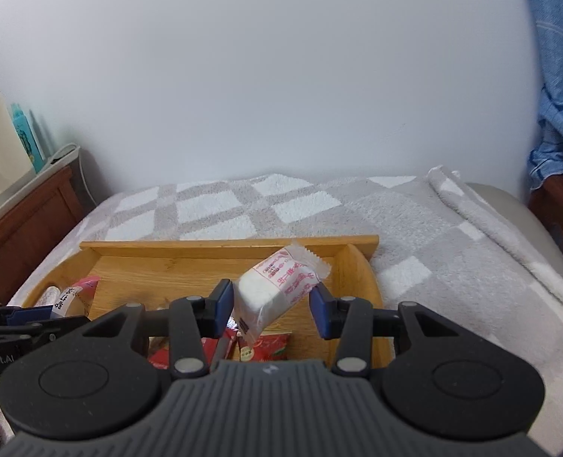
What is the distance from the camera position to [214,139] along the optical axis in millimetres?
481

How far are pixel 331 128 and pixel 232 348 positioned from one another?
366mm

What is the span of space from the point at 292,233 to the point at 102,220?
0.368 meters

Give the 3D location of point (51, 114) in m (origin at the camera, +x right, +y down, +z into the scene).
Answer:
(-0.603, -0.296, 0.499)

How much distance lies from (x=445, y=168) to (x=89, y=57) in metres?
0.706

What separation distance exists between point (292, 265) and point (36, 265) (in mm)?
590

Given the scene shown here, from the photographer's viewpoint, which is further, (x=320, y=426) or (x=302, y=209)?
(x=302, y=209)

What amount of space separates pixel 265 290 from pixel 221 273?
0.146 metres

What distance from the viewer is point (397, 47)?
32.0 centimetres

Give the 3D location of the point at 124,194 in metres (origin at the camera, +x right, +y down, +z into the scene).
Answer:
(-0.349, -0.073, 0.547)

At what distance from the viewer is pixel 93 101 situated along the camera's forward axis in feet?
1.525

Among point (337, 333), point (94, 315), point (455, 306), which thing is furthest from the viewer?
point (94, 315)

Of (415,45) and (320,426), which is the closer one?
(320,426)

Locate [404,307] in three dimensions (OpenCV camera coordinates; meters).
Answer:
(0.043, 0.028, 0.088)

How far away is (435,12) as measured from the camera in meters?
0.264

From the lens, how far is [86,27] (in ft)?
1.149

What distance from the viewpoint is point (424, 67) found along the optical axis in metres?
0.326

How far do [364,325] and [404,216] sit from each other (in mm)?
275

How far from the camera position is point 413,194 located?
361 millimetres

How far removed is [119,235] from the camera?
378 mm

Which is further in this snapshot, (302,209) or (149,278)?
(302,209)

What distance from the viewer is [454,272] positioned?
230mm

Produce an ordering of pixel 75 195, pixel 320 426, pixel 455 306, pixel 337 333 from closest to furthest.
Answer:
pixel 320 426 → pixel 337 333 → pixel 455 306 → pixel 75 195
